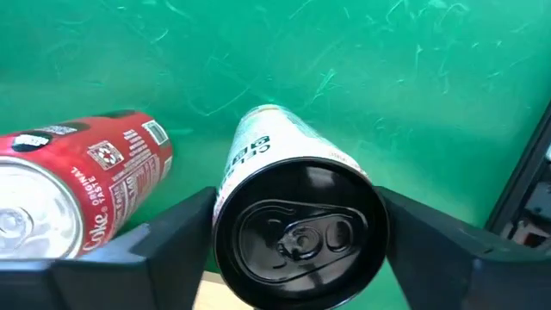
1. The spot at <526, 24> is how far from the camera? Roughly is fine.
Estimated at 21 cm.
2. what depth is the upright white can seen at <267, 147> at
Roughly is fine.
10 cm or so.
3. the depth at the spot at <393, 21>? Roughly is fine.
21 cm, roughly.
4. Estimate how far the spot at <357, 287> lies from the spot at <393, 21> in the physical scene. Roughly is fine.
It's about 19 cm.
